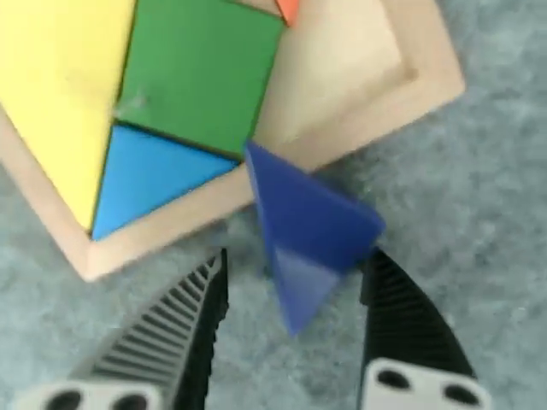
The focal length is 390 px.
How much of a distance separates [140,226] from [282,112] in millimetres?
52

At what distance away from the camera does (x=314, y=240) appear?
10.7 cm

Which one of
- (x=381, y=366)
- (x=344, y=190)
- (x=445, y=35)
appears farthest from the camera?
(x=344, y=190)

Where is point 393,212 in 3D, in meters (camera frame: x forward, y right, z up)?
(0.118, 0.037, -0.002)

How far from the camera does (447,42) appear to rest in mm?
97

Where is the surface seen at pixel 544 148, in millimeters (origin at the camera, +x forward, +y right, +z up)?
(112, 79, 16)

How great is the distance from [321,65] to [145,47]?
0.045m

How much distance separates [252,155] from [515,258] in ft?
0.297

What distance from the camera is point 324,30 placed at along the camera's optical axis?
0.333ft

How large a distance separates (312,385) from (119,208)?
0.089 metres

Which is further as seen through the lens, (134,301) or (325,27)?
(134,301)

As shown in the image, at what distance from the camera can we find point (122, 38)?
9.7 centimetres

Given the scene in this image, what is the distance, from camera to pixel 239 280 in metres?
0.126

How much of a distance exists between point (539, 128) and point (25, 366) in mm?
185

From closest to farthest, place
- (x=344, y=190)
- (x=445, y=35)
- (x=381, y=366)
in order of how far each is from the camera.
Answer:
(x=381, y=366) → (x=445, y=35) → (x=344, y=190)

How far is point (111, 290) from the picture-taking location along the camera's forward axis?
0.418 feet

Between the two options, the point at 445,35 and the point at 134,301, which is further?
the point at 134,301

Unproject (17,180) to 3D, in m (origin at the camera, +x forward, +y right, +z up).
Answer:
(0.109, -0.072, 0.007)

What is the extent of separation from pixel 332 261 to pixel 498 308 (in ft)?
0.200

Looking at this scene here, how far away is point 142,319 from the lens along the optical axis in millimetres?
92

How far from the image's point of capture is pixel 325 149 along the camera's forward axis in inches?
4.16

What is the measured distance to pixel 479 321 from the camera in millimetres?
128

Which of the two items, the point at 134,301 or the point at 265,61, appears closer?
the point at 265,61
